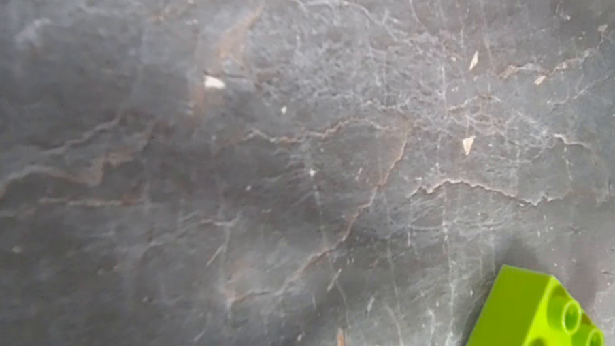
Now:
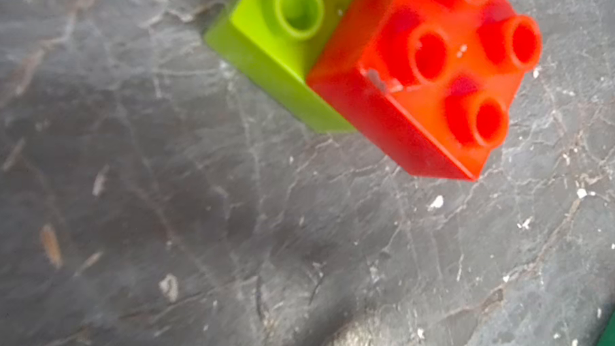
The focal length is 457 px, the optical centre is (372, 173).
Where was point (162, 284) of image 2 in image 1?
out of view
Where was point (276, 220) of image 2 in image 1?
[458, 338]
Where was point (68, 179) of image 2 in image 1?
[356, 299]
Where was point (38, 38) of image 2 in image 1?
[357, 204]
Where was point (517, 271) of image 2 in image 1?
out of view
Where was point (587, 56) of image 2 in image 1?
out of view
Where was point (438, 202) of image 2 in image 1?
hidden
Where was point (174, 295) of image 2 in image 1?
out of view
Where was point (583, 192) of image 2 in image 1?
out of view
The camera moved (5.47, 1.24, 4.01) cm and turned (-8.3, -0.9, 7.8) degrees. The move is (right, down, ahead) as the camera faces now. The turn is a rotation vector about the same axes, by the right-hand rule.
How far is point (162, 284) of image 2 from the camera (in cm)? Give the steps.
In image 1: out of view, so can't triangulate
Estimated depth: about 9.0 cm
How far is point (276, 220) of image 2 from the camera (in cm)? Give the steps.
In image 1: (458, 338)
Lens distortion: small, but non-square pixels can throw off triangulation
Estimated depth: about 10.3 cm
